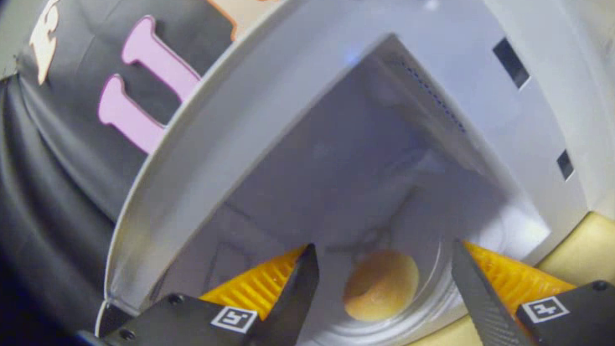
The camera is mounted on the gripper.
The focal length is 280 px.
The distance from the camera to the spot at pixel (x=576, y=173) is 10 cm.
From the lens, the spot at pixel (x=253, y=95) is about 8 cm away.
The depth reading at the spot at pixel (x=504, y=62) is 7 cm.
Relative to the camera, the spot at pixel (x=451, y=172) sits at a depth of 24 cm.
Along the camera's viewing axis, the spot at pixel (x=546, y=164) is 10 cm out.
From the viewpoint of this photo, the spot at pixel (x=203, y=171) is 9 cm away.
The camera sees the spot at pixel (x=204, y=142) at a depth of 9 cm.
